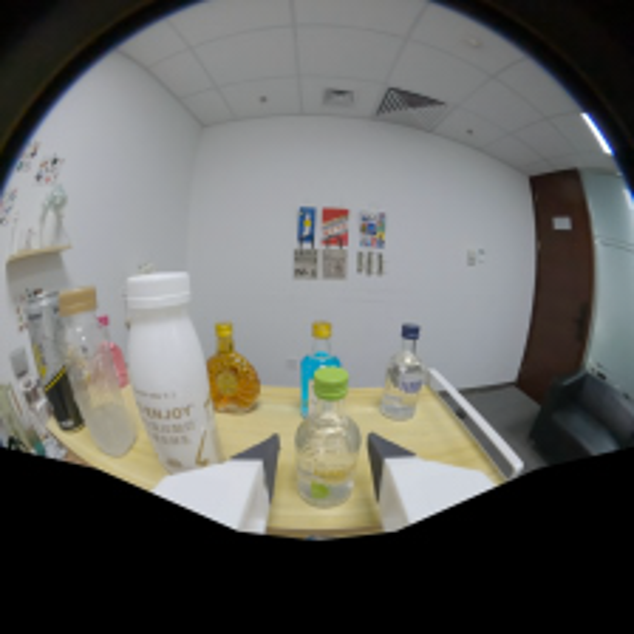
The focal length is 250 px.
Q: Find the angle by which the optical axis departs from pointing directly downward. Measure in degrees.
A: 79
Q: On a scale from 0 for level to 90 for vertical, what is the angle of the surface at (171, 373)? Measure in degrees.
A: 82
